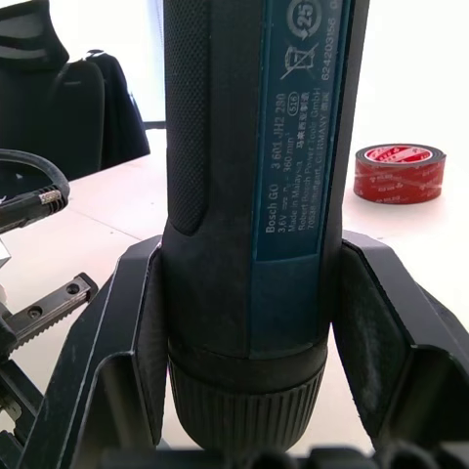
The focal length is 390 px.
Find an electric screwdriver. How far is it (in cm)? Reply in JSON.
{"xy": [263, 72], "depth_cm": 6.0}
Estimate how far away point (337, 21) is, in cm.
6.0
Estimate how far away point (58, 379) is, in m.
0.057
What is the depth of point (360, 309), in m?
0.071
